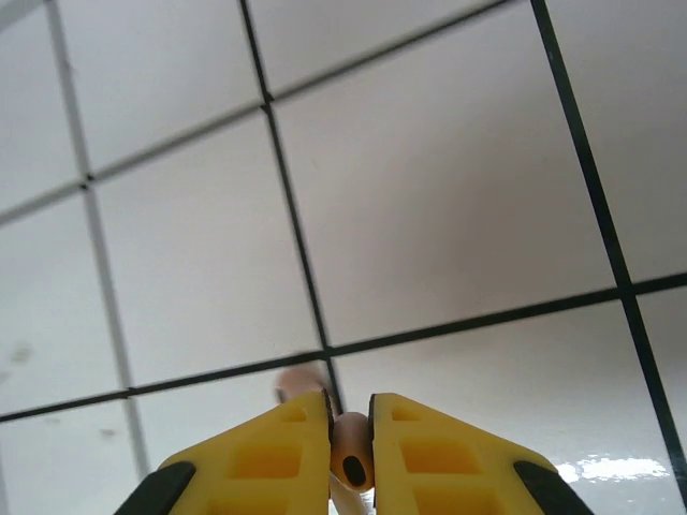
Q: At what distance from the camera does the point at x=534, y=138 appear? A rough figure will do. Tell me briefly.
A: Around 0.14 metres.
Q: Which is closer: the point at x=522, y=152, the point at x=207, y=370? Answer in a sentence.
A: That would be the point at x=522, y=152.
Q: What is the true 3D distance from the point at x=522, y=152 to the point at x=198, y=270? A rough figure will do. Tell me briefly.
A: Close to 0.13 metres.
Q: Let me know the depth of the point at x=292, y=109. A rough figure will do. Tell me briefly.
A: About 0.16 metres from the camera.
